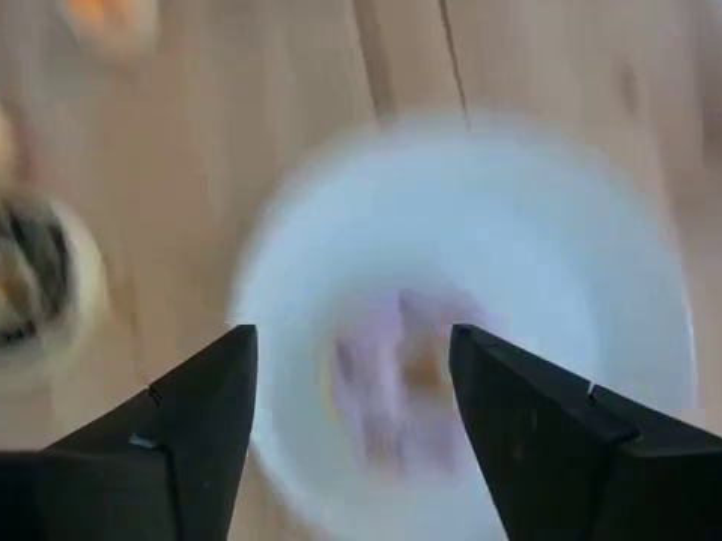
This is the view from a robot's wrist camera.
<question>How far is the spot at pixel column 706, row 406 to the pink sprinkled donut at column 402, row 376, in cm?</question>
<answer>roughly 14.5 centimetres</answer>
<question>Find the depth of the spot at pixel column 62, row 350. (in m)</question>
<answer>0.211 metres from the camera.</answer>
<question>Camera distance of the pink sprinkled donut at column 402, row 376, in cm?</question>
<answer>It's 22.9 centimetres away.</answer>
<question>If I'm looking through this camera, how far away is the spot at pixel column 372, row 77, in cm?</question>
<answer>Somewhere near 24.9 centimetres.</answer>
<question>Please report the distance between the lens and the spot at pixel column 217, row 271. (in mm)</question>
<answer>It's roughly 235 millimetres from the lens.</answer>
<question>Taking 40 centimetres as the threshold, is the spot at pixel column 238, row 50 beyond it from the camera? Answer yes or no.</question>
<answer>no</answer>
